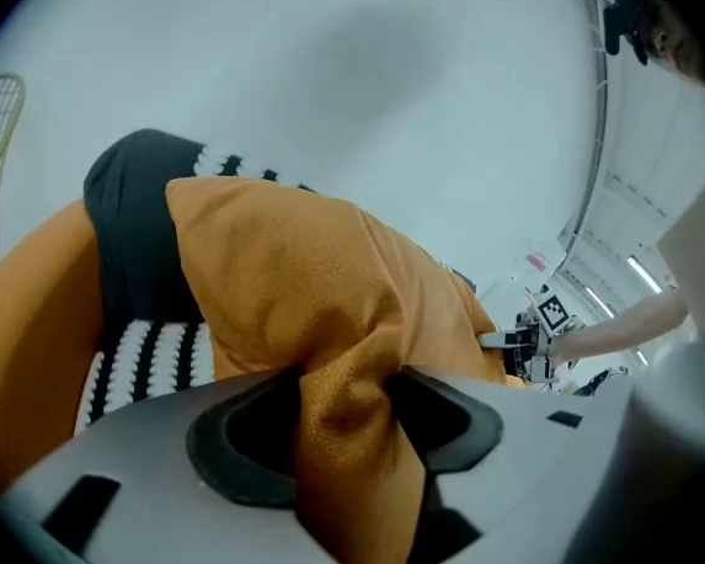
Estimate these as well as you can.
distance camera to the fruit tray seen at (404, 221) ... Not in frame
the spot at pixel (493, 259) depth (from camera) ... 1003 millimetres
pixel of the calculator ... Calculator not found
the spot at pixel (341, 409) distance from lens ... 72 millimetres
